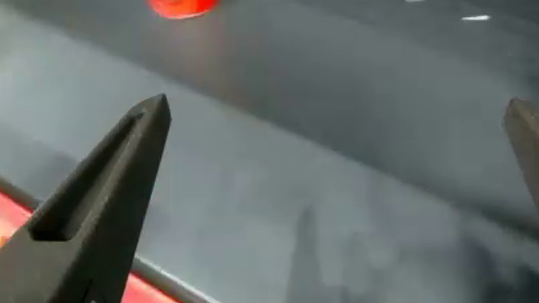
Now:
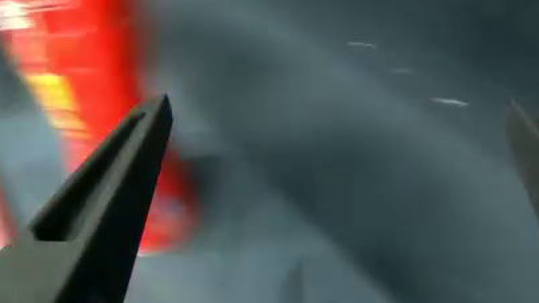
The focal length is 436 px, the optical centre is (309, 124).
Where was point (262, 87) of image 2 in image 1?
[142, 6]
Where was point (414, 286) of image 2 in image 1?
[305, 115]
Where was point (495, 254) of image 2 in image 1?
[358, 76]
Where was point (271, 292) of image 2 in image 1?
[204, 153]
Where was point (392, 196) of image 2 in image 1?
[275, 60]
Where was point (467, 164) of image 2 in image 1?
[327, 18]
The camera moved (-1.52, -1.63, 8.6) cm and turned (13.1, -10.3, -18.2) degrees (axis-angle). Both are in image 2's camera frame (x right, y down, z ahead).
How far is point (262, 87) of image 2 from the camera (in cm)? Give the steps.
In image 1: (142, 6)
Lens distortion: small
With the camera's turn undone = (142, 6) rotated by (-13.1, 10.3, 18.2) degrees = (257, 80)
Disparity in y = 80 − 87 = -7 px, too small to triangulate
Depth ≈ 39.8 cm
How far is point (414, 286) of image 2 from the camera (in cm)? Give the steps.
In image 1: (305, 115)
Lens distortion: small
With the camera's turn undone = (305, 115) rotated by (-13.1, 10.3, 18.2) degrees = (371, 227)
Disparity in y = 227 − 286 = -59 px
Pixels from centre = 227 − 124 = 103 px
Depth = (focal length × move down − pixels from centre × move ahead) / disparity = (436 × (-1.63) − 103 × 8.6) / (-59) = (-710.68 − 885.8) / (-59) = -1596.48 / (-59) = 27.1 cm
